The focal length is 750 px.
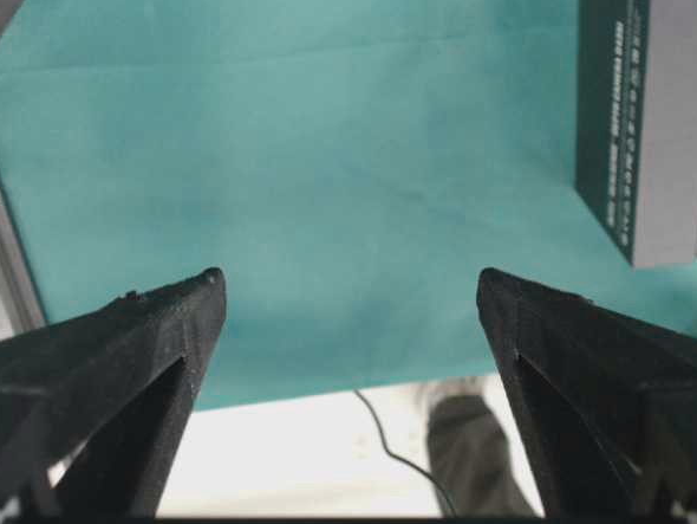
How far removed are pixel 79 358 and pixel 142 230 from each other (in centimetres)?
33.3

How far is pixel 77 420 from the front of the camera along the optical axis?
9.6 cm

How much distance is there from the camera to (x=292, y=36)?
37.4 centimetres

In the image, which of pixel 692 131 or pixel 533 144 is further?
pixel 533 144

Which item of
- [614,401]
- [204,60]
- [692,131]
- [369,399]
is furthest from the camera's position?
[369,399]

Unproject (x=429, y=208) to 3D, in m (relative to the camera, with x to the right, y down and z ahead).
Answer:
(0.047, -0.031, 0.435)

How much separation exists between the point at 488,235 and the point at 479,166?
0.047 metres

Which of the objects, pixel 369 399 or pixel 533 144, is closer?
pixel 533 144

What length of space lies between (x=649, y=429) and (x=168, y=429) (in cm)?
8.2

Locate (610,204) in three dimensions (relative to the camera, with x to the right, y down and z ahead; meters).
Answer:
(0.132, -0.029, 0.379)

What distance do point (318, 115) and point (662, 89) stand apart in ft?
0.556

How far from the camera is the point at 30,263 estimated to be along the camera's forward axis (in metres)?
0.432

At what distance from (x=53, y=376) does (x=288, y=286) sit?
359 millimetres

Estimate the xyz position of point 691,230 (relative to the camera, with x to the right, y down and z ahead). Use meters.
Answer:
(0.160, -0.015, 0.351)

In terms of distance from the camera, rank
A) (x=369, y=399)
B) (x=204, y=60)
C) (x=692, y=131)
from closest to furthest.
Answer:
(x=692, y=131)
(x=204, y=60)
(x=369, y=399)

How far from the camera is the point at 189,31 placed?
36.7 centimetres

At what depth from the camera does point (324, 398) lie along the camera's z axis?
1.713 ft

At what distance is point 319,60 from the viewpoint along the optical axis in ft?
1.254

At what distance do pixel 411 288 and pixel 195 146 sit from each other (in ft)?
0.515

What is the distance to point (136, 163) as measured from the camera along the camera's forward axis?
0.404 meters

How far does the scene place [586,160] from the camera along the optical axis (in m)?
0.408

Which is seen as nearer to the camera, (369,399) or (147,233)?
(147,233)

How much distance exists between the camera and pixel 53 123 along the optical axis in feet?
1.269
